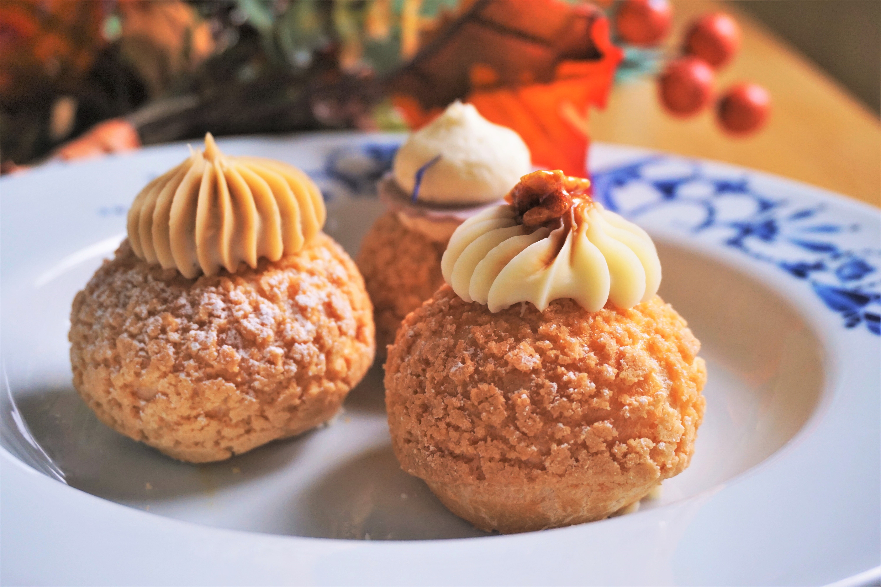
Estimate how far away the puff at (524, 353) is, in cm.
21.4
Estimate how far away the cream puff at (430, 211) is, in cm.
27.2
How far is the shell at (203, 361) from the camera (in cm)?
24.1
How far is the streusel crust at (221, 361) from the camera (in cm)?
24.1
